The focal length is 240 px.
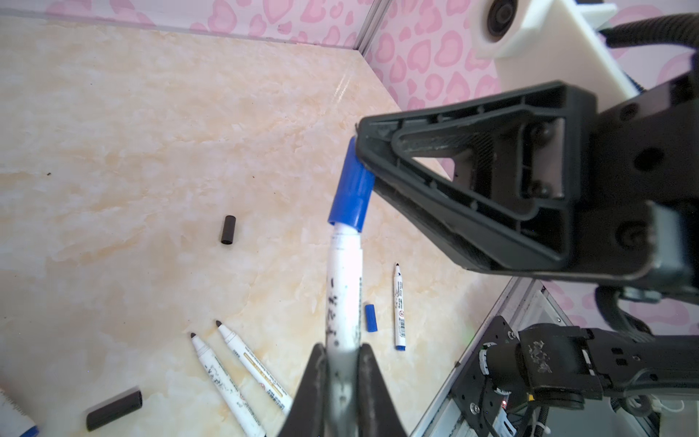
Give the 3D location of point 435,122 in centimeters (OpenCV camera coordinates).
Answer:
(3.7, -3.5, 9.6)

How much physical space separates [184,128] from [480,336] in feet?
1.922

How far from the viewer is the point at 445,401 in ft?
1.164

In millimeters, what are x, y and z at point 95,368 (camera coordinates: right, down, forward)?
(-220, 127, 220)

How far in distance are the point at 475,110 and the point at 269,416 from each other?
0.313 metres

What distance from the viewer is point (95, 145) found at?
30.1cm

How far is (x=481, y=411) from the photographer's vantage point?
0.359 metres

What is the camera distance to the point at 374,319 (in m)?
0.350

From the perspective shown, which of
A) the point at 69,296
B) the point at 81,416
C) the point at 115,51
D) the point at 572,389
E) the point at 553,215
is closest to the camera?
the point at 553,215

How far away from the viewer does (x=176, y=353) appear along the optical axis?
0.248 m

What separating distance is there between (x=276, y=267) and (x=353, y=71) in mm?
558

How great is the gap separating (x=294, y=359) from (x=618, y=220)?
0.303 m

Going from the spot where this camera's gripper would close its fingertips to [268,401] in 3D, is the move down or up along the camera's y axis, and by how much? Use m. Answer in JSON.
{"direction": "down", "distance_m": 0.134}

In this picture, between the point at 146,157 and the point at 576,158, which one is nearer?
the point at 576,158

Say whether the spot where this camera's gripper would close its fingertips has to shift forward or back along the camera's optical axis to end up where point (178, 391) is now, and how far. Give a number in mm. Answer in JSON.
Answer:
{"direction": "forward", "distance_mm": 142}

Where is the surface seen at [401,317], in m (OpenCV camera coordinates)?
(0.092, 0.140, 0.370)

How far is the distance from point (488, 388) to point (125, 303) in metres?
0.494

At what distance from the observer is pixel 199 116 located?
0.385m

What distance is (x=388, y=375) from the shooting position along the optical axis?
0.333 metres

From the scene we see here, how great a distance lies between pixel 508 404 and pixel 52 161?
68.8 cm

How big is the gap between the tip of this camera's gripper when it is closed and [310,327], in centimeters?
24.0

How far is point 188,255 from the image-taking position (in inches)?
11.51

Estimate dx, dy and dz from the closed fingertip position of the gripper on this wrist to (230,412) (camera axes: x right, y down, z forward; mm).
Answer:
(-110, 132, 151)

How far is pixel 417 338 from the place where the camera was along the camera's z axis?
0.379 metres

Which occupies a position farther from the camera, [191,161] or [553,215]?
[191,161]

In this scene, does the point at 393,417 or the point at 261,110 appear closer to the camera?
the point at 393,417

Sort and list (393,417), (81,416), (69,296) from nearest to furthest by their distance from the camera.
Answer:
(393,417), (81,416), (69,296)
